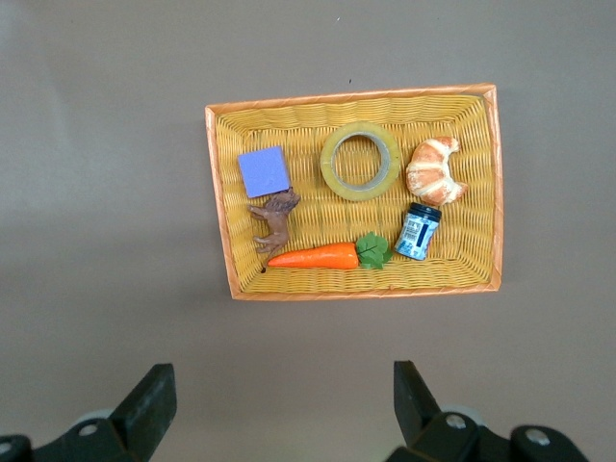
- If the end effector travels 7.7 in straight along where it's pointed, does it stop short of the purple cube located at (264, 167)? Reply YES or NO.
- YES.
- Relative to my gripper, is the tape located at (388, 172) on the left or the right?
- Right.
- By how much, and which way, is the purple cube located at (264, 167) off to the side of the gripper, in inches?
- Left by 1.9 in.
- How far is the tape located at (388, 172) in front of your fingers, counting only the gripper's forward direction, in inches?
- 14.6 in.
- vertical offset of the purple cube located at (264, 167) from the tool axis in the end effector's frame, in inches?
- Up by 4.2 in.
